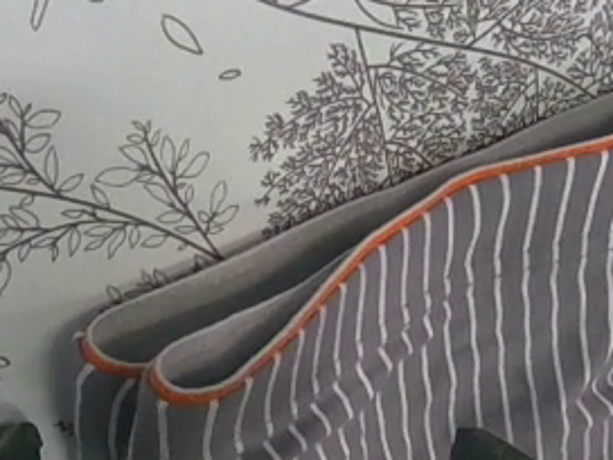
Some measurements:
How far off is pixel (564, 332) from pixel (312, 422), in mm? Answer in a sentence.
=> The distance separating pixel (312, 422) and pixel (564, 332) is roughly 70mm.
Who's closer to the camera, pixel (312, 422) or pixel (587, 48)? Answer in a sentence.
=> Of pixel (312, 422) and pixel (587, 48), the camera is closer to pixel (312, 422).
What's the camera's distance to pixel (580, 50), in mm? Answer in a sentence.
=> Pixel (580, 50) lies at roughly 199mm from the camera.
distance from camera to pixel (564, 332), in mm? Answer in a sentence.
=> Measured from the camera, pixel (564, 332) is 208mm away.
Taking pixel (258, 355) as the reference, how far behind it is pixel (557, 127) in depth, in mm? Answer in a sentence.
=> The camera's distance to pixel (557, 127) is greater than its distance to pixel (258, 355) by 54mm.
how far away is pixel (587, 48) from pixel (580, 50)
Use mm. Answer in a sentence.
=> Measured point to point, pixel (580, 50) and pixel (587, 48) are 2mm apart.
